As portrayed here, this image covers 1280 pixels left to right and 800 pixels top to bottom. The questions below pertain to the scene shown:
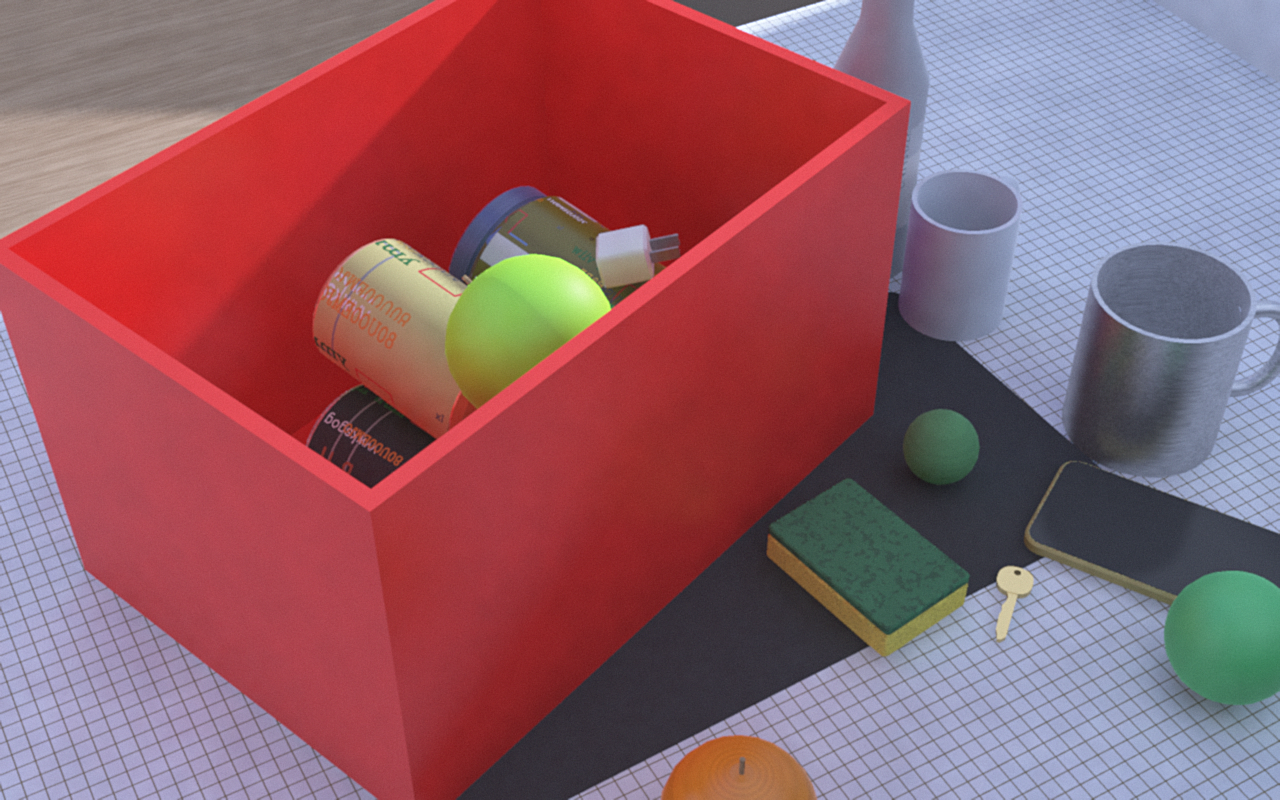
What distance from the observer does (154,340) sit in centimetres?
90.0

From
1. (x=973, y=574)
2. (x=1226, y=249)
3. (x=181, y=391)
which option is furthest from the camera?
(x=1226, y=249)

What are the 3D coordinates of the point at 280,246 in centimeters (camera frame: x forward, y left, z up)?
(94.3, 19.6, 8.4)

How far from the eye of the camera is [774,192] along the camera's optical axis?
83.2 cm

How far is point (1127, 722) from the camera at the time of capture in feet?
2.862

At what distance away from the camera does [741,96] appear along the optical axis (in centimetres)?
95.7

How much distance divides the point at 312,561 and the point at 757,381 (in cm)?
26.6

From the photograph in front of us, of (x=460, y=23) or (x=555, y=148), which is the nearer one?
(x=460, y=23)

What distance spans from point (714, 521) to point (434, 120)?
11.18 inches

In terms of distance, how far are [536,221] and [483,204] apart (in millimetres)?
130

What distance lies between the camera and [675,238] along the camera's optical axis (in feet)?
2.995

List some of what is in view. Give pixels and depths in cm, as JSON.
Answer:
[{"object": "charger", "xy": [632, 255], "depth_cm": 89.6}, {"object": "mug", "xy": [1156, 379], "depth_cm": 95.1}]

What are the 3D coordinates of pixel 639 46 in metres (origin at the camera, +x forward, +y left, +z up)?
(0.990, 0.000, 0.202)

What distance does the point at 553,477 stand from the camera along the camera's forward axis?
775mm

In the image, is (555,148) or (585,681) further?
(555,148)

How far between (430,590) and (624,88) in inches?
15.49

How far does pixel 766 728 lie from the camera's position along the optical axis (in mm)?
870

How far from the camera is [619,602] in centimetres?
88.3
